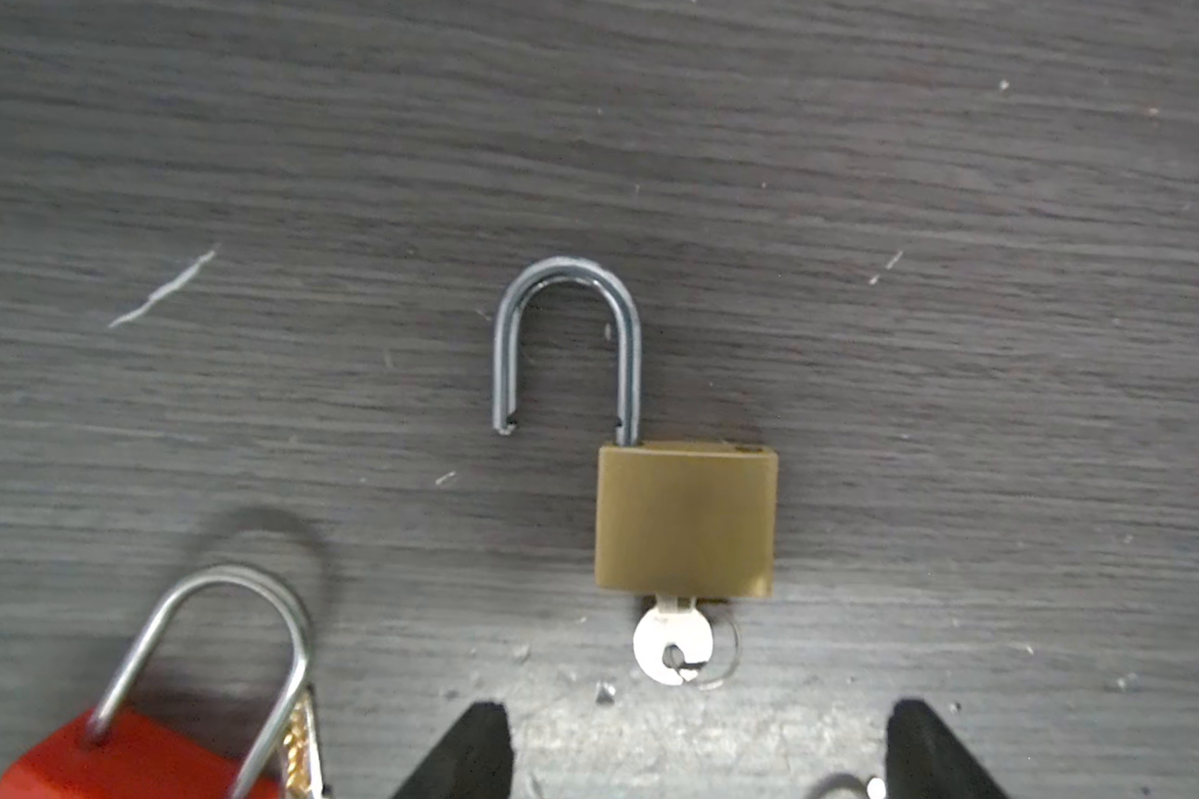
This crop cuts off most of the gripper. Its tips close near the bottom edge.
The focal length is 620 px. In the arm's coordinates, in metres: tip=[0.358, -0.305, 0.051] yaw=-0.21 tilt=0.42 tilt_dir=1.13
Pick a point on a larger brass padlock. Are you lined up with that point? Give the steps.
Larger brass padlock: at (684, 520)
Going straight down, the gripper lands at: (669, 643)
Offset right in the picture ≈ 0.003 m
Offset up in the picture ≈ 0.025 m
Picture right, in the arm's axes = (cos(yaw), sin(yaw)) = (cos(-0.21), sin(-0.21)) = (0.978, -0.208)
Picture up, in the arm's axes = (-sin(yaw), cos(yaw)) = (0.208, 0.978)
Move = offset right × picture right + offset up × picture up = 0.003 × (0.978, -0.208) + 0.025 × (0.208, 0.978) = (0.008, 0.024) m
New position = tip + move = (0.358, -0.305) + (0.008, 0.024) = (0.366, -0.281) m
Length of the move = √(0.008² + 0.024²) = 0.025 m
Lined up (within 0.02 m)? 0.025 ≥ 0.02, so no
